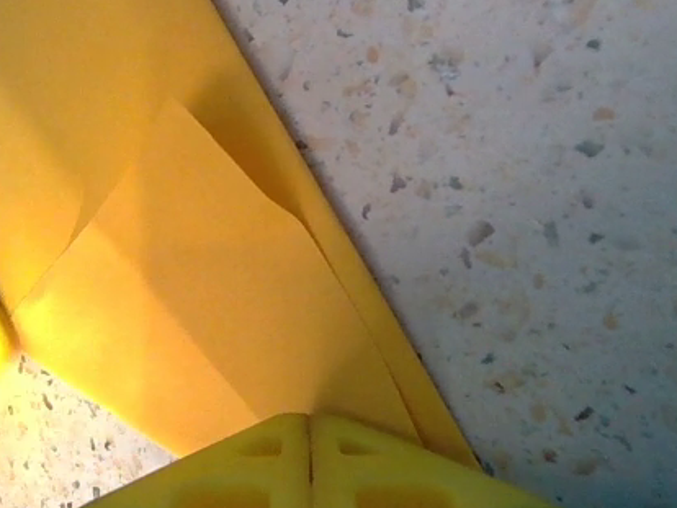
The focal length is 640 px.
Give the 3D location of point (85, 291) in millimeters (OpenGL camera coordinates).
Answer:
(-49, -7, -122)

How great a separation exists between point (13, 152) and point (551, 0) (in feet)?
0.37

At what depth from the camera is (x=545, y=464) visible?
3.07 inches

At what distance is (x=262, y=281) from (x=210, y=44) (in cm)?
3.8

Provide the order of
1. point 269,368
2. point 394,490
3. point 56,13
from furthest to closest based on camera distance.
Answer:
point 56,13 > point 269,368 > point 394,490

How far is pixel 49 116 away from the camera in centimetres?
12.4

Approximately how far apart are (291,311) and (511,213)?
35 millimetres

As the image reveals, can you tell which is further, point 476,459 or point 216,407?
point 216,407

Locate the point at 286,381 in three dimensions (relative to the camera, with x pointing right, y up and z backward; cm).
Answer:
(-0.8, -1.9, -9.7)

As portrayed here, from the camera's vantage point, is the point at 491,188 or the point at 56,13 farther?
the point at 56,13

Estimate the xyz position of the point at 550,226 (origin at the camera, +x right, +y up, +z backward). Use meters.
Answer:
(0.024, 0.003, -0.074)

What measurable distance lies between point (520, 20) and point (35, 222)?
0.344 ft

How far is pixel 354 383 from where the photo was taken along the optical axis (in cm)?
9.0

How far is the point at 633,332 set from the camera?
7.0cm

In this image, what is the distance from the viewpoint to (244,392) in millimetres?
103

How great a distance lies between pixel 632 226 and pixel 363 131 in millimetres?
35

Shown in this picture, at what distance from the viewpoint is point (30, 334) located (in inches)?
5.35

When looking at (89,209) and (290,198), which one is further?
(89,209)

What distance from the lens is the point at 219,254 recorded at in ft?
0.33

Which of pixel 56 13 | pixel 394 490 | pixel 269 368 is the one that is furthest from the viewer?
pixel 56 13

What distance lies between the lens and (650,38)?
6.6 cm

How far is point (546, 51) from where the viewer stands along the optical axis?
71mm

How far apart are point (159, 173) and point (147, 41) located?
0.075ft
